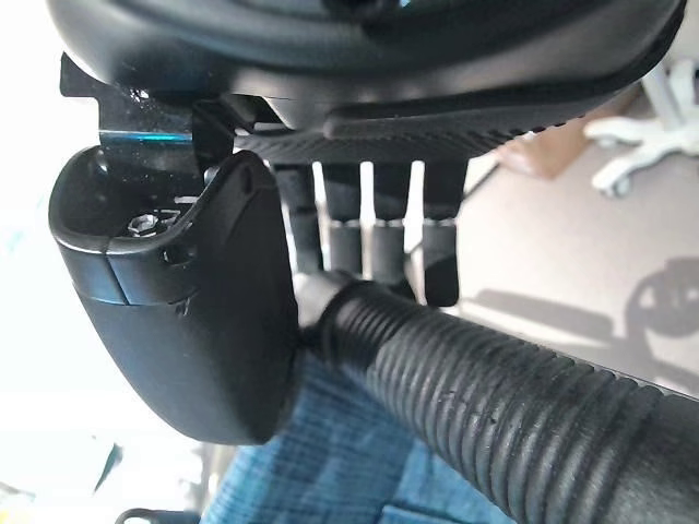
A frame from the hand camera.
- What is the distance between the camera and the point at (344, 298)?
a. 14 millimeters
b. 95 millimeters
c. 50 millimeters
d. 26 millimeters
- b
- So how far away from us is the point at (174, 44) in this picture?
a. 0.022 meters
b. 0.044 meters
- b
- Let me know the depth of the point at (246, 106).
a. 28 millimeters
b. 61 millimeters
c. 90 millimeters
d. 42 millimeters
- b
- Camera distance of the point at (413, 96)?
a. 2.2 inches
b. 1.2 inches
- a
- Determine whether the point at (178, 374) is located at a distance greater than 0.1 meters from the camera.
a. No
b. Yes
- a
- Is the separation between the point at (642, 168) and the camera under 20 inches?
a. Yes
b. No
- b
